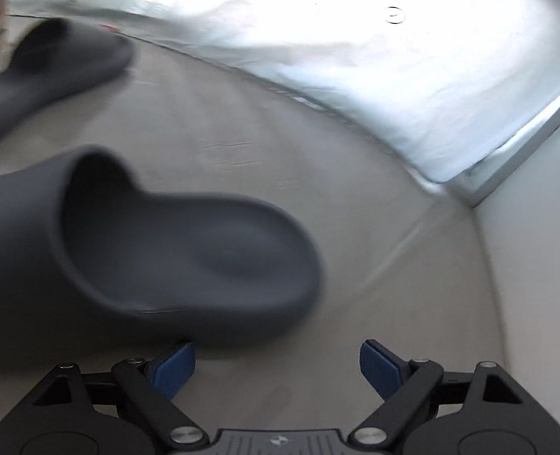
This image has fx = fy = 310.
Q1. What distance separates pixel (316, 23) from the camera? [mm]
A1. I'd say 384 millimetres.

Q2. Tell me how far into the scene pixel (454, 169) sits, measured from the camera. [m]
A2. 0.472 metres or so.

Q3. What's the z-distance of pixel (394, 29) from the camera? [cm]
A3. That's 36.5 centimetres.

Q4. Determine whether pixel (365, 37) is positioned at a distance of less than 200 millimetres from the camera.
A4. no

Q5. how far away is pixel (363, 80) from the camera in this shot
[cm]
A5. It's about 42.7 centimetres away.

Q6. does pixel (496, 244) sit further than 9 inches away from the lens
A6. yes

